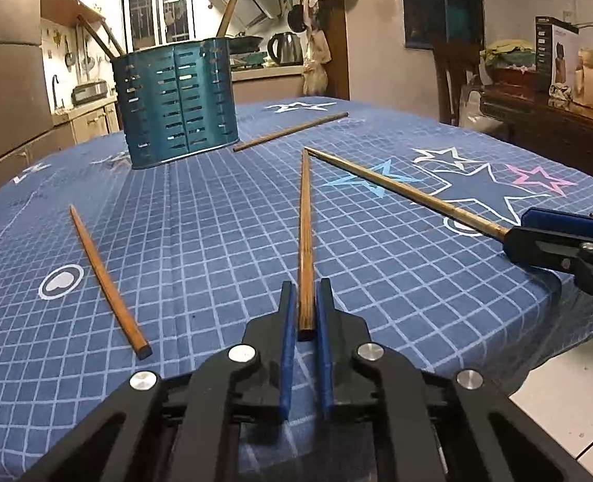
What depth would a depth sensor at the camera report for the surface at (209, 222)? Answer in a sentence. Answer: I'd estimate 0.208 m.
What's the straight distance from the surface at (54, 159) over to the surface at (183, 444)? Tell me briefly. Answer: Around 0.717 m, point to point.
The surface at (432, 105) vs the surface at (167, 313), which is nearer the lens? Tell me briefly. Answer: Should be the surface at (167, 313).
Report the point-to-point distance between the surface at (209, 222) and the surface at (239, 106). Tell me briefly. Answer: roughly 0.582 m
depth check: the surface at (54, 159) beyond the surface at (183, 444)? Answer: yes
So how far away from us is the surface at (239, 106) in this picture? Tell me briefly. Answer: 0.698 m from the camera.
